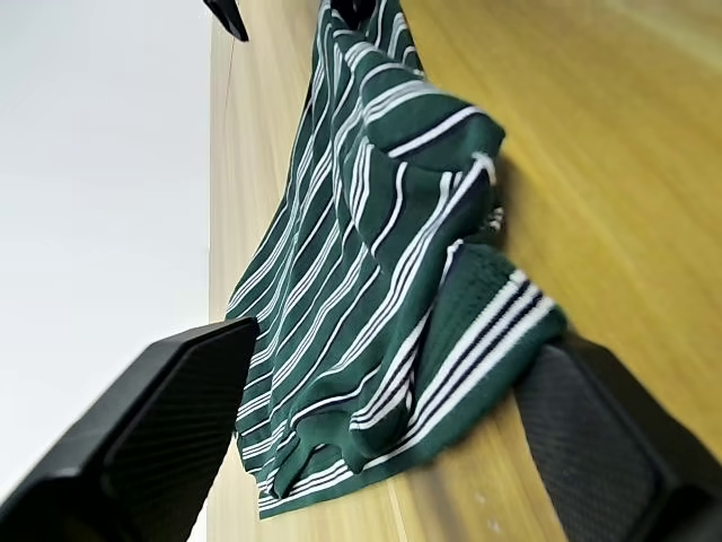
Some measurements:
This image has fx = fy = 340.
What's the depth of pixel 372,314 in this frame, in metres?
0.148 metres.

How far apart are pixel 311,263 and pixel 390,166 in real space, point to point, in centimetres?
13.2 centimetres.

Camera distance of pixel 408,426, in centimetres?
12.0 centimetres.

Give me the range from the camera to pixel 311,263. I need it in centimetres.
23.2 centimetres.

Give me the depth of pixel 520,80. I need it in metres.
0.102 metres.

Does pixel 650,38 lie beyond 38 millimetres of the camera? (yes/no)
Yes.

